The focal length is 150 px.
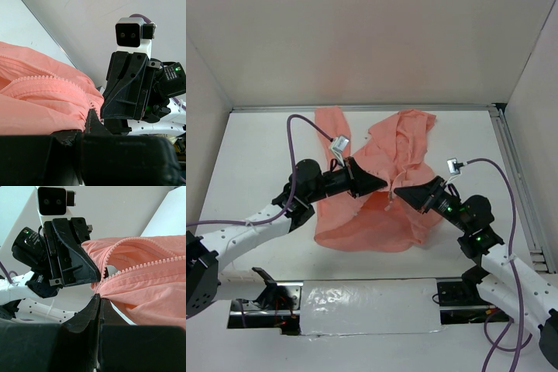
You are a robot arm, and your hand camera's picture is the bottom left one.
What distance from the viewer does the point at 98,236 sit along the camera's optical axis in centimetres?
79.0

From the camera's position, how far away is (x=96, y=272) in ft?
0.562

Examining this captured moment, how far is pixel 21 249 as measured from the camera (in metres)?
0.304

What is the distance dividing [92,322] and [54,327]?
0.151 feet

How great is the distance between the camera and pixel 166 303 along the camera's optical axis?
148 mm

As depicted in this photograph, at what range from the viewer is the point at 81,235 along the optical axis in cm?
22.4

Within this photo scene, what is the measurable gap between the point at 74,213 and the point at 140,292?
0.700 metres

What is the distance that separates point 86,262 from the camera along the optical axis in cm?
18.5

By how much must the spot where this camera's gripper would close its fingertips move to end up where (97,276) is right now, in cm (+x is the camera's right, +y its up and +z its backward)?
(-0.3, 2.1, -2.1)

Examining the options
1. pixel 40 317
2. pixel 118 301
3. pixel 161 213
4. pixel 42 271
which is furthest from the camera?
pixel 161 213

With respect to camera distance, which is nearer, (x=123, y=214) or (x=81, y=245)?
(x=81, y=245)

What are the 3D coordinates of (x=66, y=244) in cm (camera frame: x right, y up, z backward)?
(-3.5, 4.6, -20.7)

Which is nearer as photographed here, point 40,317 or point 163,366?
point 163,366

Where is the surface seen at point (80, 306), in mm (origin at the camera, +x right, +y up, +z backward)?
(-73, -154, -884)

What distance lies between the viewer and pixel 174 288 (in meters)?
0.151

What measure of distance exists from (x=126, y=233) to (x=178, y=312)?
72.2 centimetres

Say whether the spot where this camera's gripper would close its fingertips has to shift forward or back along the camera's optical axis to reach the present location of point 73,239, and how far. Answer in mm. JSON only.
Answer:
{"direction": "forward", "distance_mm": 64}

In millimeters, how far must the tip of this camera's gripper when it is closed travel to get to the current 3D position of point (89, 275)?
44

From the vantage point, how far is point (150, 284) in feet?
0.489

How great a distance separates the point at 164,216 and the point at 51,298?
0.702 metres

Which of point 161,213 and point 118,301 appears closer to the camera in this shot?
point 118,301

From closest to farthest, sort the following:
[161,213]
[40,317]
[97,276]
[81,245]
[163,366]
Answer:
[163,366] < [97,276] < [81,245] < [40,317] < [161,213]

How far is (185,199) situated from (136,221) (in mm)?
259

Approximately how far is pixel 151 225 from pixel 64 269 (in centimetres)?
67.6

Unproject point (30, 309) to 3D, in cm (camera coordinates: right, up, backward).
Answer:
(-20.3, -10.0, -51.9)

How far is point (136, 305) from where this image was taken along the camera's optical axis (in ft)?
0.485

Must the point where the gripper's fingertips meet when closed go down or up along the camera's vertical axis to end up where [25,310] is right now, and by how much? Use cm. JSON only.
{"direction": "down", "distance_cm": 8.6}
